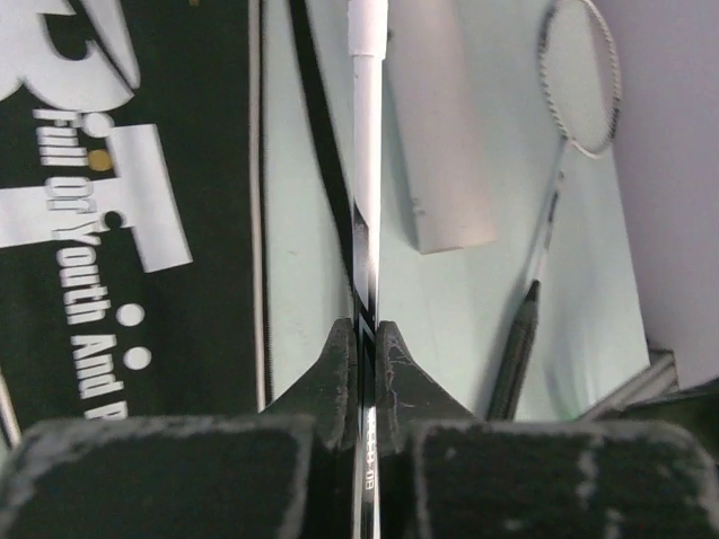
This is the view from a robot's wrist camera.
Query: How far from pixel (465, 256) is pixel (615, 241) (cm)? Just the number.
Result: 32.4
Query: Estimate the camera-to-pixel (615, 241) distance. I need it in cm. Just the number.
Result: 65.9
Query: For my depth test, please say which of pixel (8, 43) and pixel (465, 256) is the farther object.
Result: pixel (465, 256)
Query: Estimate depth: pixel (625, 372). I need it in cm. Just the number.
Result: 64.2
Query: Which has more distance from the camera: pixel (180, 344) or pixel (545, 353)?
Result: pixel (545, 353)
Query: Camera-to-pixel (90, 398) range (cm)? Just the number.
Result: 25.3
